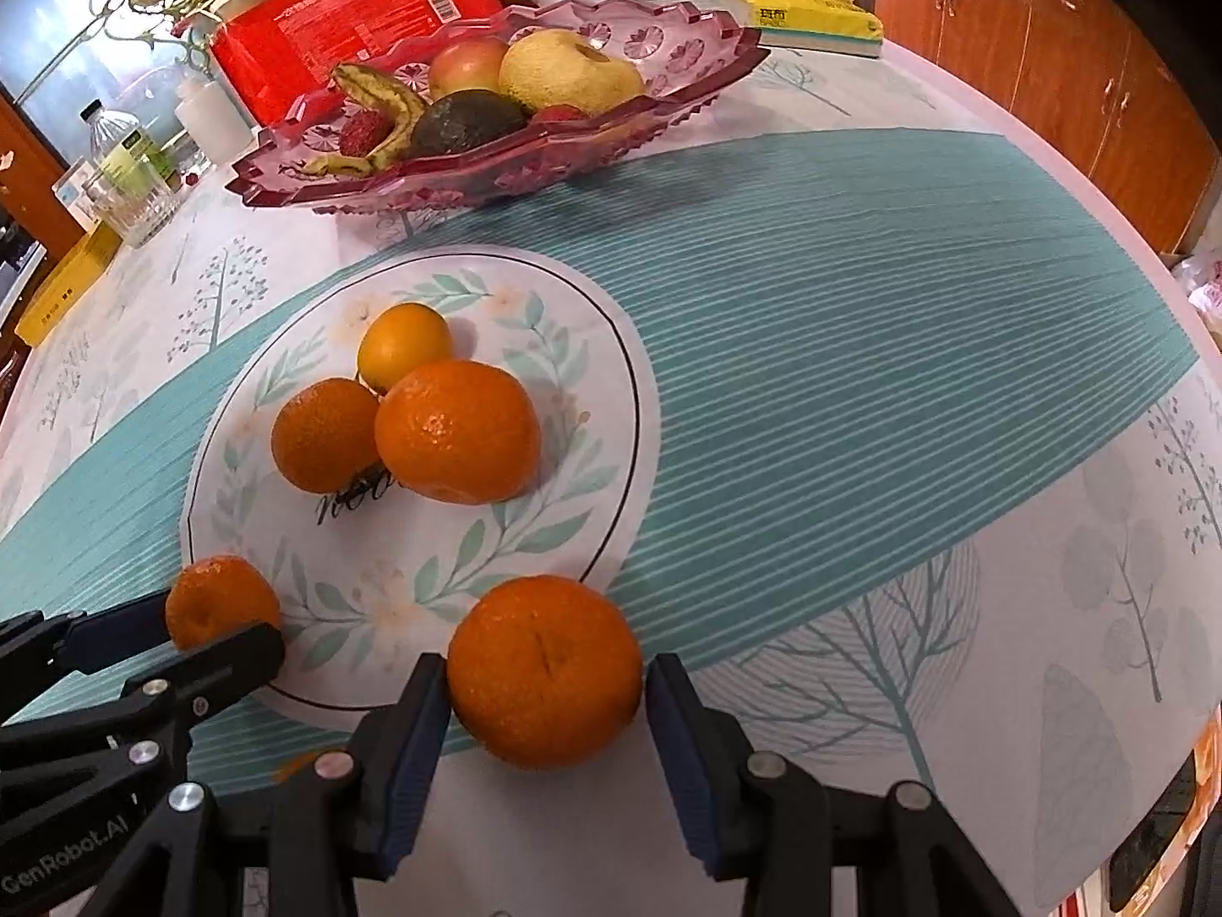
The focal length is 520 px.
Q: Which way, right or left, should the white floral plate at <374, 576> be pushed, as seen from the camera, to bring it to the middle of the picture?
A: right
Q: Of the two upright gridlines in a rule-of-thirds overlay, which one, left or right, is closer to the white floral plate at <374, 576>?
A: left
